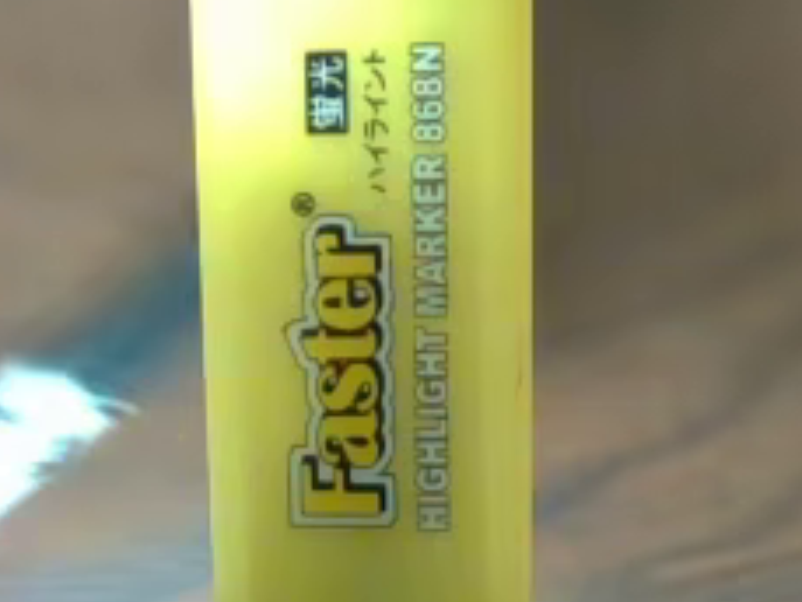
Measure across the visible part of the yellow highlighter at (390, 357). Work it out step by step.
Real size ≈ 2.2 cm
Endpoints: (208, 357), (530, 357)
Size in the image = 530 - 208 = 322 px
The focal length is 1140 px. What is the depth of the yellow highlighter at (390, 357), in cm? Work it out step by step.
Depth = focal length * real size / size in the image = 1140 * 2.2 / 322 = 7.8 cm
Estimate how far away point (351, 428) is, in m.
0.078
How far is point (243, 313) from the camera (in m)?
0.078
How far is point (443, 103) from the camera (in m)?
0.077
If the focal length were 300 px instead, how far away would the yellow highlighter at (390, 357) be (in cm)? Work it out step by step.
Depth = focal length * real size / size in the image = 300 * 2.2 / 322 = 2.0 cm
